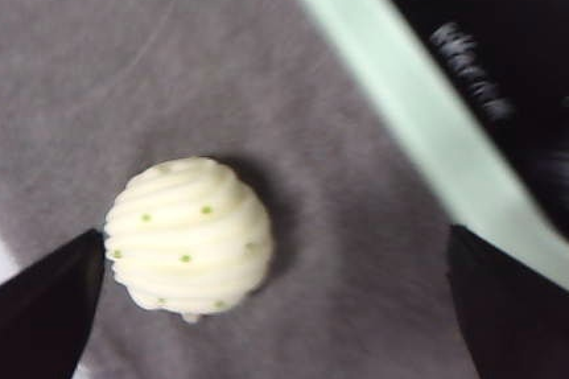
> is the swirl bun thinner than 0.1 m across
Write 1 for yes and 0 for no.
1
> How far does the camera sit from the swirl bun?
Its depth is about 0.19 m.
